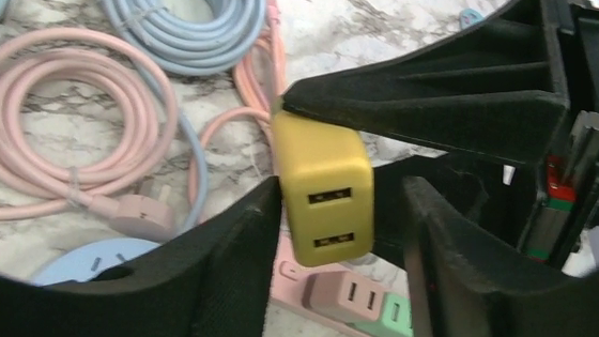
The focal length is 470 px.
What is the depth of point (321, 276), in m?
0.335
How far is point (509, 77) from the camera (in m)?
0.142
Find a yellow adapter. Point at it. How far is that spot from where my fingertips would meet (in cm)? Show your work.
Where the fingertips would meet: at (342, 186), depth ≈ 14.9 cm
Yellow adapter: at (324, 165), depth ≈ 12.7 cm
Ahead = object depth - fingertip depth = 12.7 - 14.9 = -2.2 cm
Right of the fingertips ≈ -0.4 cm
Down from the fingertips ≈ -0.8 cm
Total distance = √(ahead² + right² + down²) = √((-2.2)² + (-0.4)² + (-0.8)²) = 2.4 cm
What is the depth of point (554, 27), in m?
0.156
